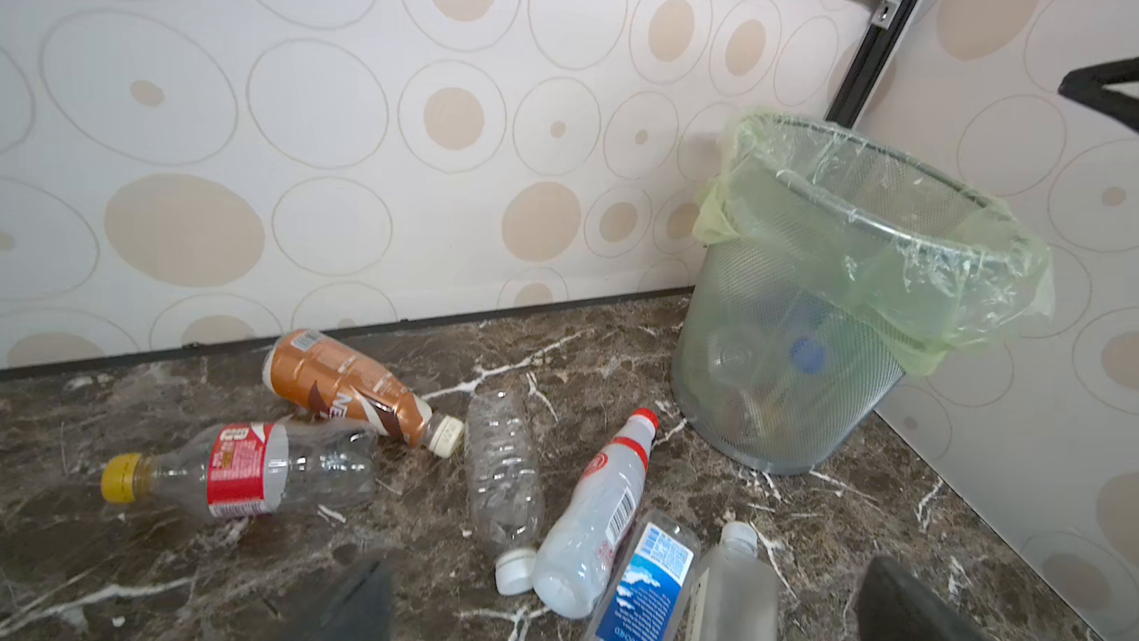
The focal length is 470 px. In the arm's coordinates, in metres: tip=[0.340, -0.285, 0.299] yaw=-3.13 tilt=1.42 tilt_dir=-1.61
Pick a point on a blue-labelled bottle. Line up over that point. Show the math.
Blue-labelled bottle: at (639, 599)
Going straight down, the gripper lands: below the picture
Error right in the picture ≈ 0.079 m
Error up in the picture ≈ 0.111 m
Picture right, in the arm's axes = (cos(yaw), sin(yaw)) = (cos(-3.13), sin(-3.13)) = (-1.000, -0.012)
Picture up, in the arm's axes = (-sin(yaw), cos(yaw)) = (0.012, -1.000)
Move = error right × picture right + error up × picture up = 0.079 × (-1.000, -0.012) + 0.111 × (0.012, -1.000) = (-0.078, -0.112) m
Target = tip + move = (0.340, -0.285) + (-0.078, -0.112) = (0.262, -0.397) m
Length of the move = √((-0.078)² + (-0.112)²) = 0.136 m
Already lined up (within 0.02 m)? 0.136 ≥ 0.02, so no
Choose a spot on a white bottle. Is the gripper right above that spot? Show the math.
White bottle: at (595, 518)
Going straight down, the gripper lands: below the picture
Error right in the picture ≈ 0.046 m
Error up in the picture ≈ 0.161 m
Picture right, in the arm's axes = (cos(yaw), sin(yaw)) = (cos(-3.13), sin(-3.13)) = (-1.000, -0.012)
Picture up, in the arm's axes = (-sin(yaw), cos(yaw)) = (0.012, -1.000)
Move = error right × picture right + error up × picture up = 0.046 × (-1.000, -0.012) + 0.161 × (0.012, -1.000) = (-0.044, -0.162) m
Target = tip + move = (0.340, -0.285) + (-0.044, -0.162) = (0.296, -0.447) m
Length of the move = √((-0.044)² + (-0.162)²) = 0.168 m
Lined up (within 0.02 m)? 0.168 ≥ 0.02, so no
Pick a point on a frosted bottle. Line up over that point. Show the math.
Frosted bottle: at (731, 627)
Going straight down, the gripper lands: below the picture
Error right in the picture ≈ 0.146 m
Error up in the picture ≈ 0.102 m
Picture right, in the arm's axes = (cos(yaw), sin(yaw)) = (cos(-3.13), sin(-3.13)) = (-1.000, -0.012)
Picture up, in the arm's axes = (-sin(yaw), cos(yaw)) = (0.012, -1.000)
Move = error right × picture right + error up × picture up = 0.146 × (-1.000, -0.012) + 0.102 × (0.012, -1.000) = (-0.145, -0.104) m
Target = tip + move = (0.340, -0.285) + (-0.145, -0.104) = (0.195, -0.389) m
Length of the move = √((-0.145)² + (-0.104)²) = 0.178 m
Already lined up (within 0.02 m)? 0.178 ≥ 0.02, so no
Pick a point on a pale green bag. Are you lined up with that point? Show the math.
Pale green bag: at (960, 277)
Going straight down, the gripper lands: below the picture
Error right in the picture ≈ 0.246 m
Error up in the picture ≈ 0.228 m
Picture right, in the arm's axes = (cos(yaw), sin(yaw)) = (cos(-3.13), sin(-3.13)) = (-1.000, -0.012)
Picture up, in the arm's axes = (-sin(yaw), cos(yaw)) = (0.012, -1.000)
Move = error right × picture right + error up × picture up = 0.246 × (-1.000, -0.012) + 0.228 × (0.012, -1.000) = (-0.243, -0.231) m
Target = tip + move = (0.340, -0.285) + (-0.243, -0.231) = (0.097, -0.516) m
Length of the move = √((-0.243)² + (-0.231)²) = 0.335 m
Lined up (within 0.02 m)? 0.335 ≥ 0.02, so no
